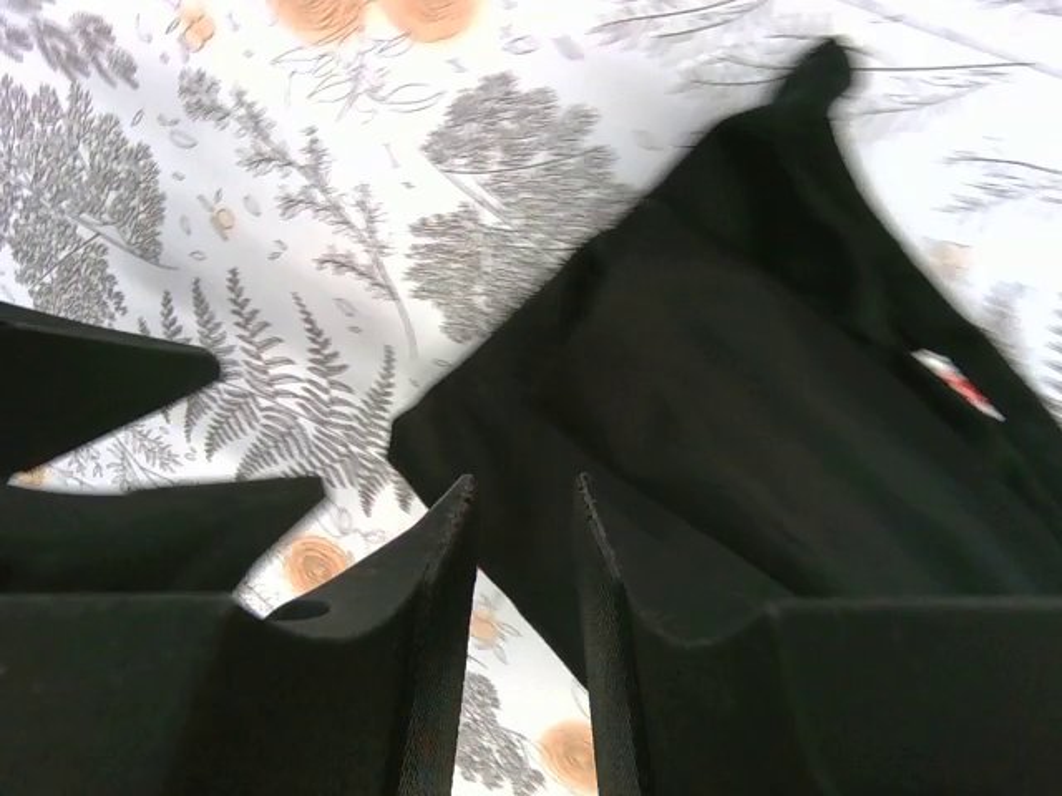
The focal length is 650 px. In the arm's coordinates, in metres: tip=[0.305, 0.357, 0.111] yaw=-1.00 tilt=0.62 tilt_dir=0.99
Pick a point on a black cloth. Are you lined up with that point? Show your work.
Black cloth: pixel (714, 360)
Going straight down, the gripper lands at: (576, 418)
Gap right in the picture ≈ 0.039 m
Gap up in the picture ≈ 0.019 m
Picture right, in the arm's axes = (cos(yaw), sin(yaw)) = (cos(-1.00), sin(-1.00)) = (0.540, -0.841)
Picture up, in the arm's axes = (-sin(yaw), cos(yaw)) = (0.841, 0.540)
Move = gap right × picture right + gap up × picture up = 0.039 × (0.540, -0.841) + 0.019 × (0.841, 0.540) = (0.037, -0.023) m
New position = tip + move = (0.305, 0.357) + (0.037, -0.023) = (0.342, 0.334) m
Length of the move = √(0.037² + (-0.023)²) = 0.044 m
Lined up (within 0.02 m)? 0.044 ≥ 0.02, so no
